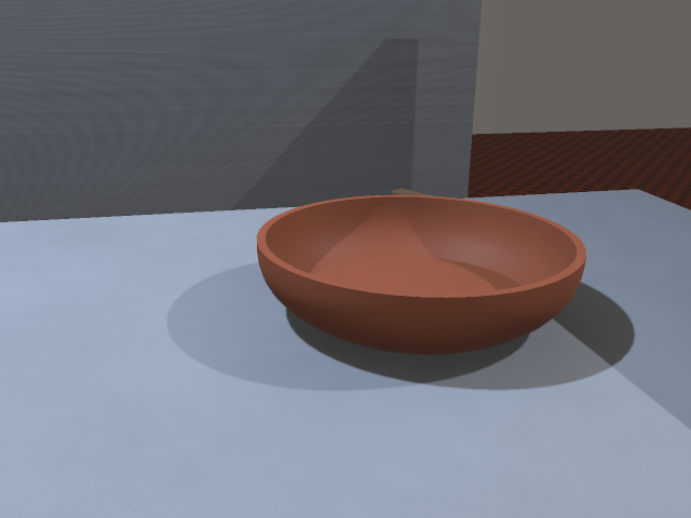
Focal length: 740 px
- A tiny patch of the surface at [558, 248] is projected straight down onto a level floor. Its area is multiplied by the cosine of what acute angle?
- 81 deg.
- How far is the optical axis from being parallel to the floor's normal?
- 70 deg.
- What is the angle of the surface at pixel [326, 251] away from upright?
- 43 deg.
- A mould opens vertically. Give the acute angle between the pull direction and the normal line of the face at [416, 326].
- 74 deg.
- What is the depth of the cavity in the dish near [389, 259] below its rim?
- 3 cm.
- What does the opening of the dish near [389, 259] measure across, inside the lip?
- 13 cm.
